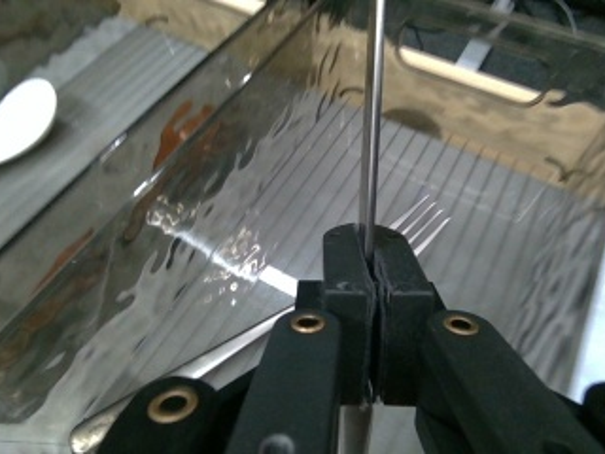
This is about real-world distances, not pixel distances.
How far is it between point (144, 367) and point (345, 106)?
0.628ft

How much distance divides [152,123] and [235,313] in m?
0.095

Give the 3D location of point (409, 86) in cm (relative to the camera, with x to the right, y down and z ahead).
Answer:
(6.5, -8.6, 24.8)

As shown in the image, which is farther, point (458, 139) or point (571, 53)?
point (458, 139)

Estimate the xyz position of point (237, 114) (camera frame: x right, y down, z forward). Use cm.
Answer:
(-3.3, -5.7, 21.0)

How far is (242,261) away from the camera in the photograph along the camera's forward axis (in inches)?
8.54

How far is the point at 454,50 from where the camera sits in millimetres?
225

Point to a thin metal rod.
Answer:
(373, 114)

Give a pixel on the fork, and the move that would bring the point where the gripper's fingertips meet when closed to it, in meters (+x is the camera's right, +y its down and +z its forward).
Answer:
(420, 226), offset (0.051, -0.007, 0.110)

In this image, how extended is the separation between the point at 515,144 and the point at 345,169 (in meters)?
0.100

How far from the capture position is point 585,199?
0.173 meters

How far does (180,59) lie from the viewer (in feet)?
0.986

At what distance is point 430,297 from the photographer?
0.246 ft

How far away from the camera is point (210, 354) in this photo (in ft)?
0.629

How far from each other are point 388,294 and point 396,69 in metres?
0.204

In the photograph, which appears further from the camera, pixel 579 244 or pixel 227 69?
pixel 227 69

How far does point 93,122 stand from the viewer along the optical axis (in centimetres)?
27.5

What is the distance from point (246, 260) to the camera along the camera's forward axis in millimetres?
218

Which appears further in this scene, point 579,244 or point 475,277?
point 475,277
